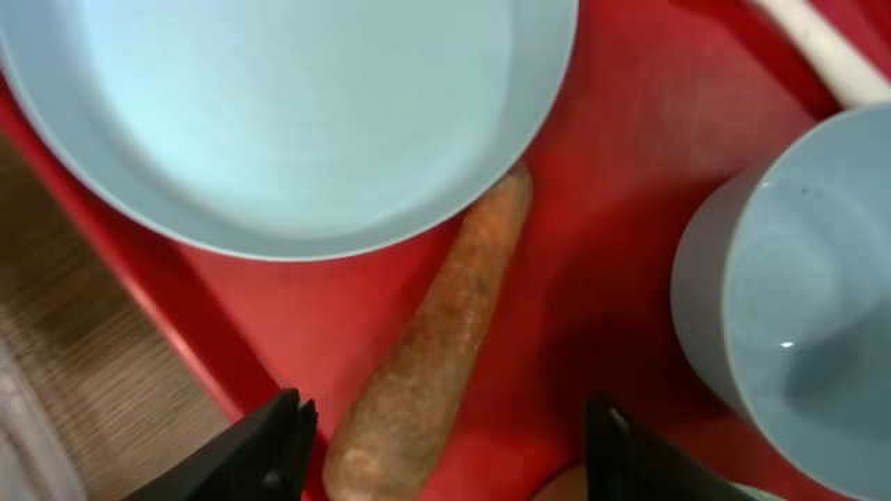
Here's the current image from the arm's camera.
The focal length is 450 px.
| hand move to the red tray at 599,181 | Right 0.059 m, up 0.020 m, forward 0.097 m |
| hand move to the plate at 279,113 | Left 0.059 m, up 0.046 m, forward 0.095 m |
| gap fingertips the bowl at 794,291 | 0.162 m |
